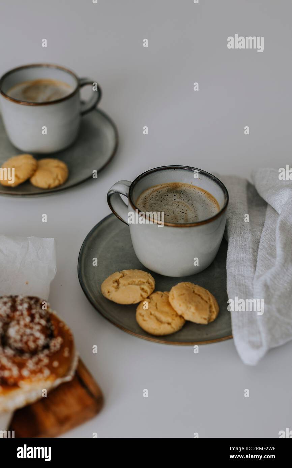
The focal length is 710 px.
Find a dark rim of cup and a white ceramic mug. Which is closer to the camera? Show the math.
Dark rim of cup: at (190, 170), depth ≈ 68.9 cm
White ceramic mug: at (169, 236), depth ≈ 62.6 cm
Comparison: 62.6 < 68.9
Closer: white ceramic mug
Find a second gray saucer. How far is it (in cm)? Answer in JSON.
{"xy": [125, 258], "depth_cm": 69.3}
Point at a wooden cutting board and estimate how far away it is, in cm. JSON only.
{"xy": [60, 408], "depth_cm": 56.4}
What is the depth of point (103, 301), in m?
0.64
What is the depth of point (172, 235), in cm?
62.5
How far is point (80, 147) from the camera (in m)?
0.86
